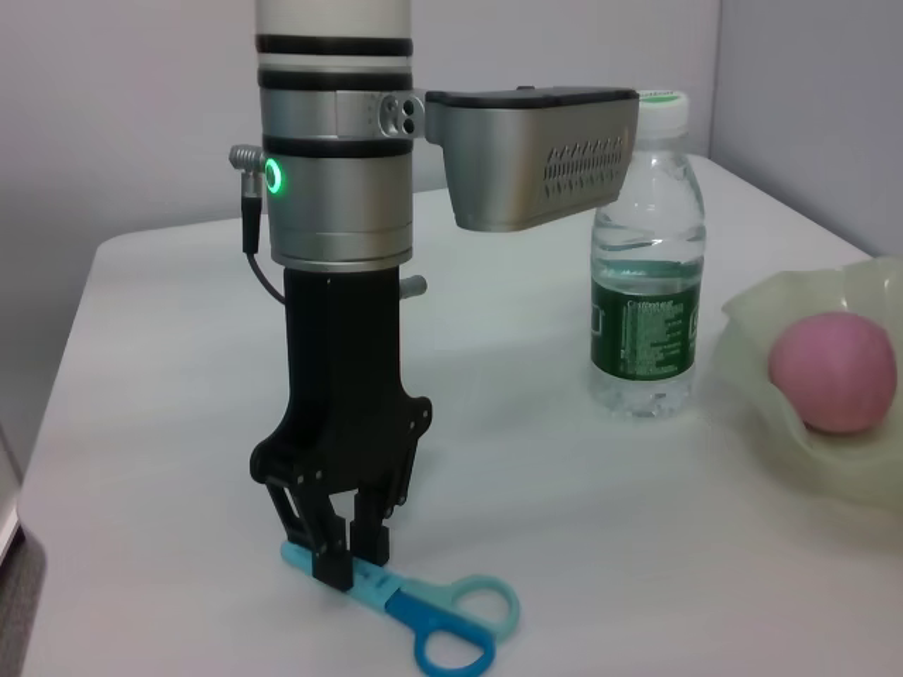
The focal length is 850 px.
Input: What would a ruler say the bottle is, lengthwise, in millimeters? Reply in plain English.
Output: 180 mm, roughly.
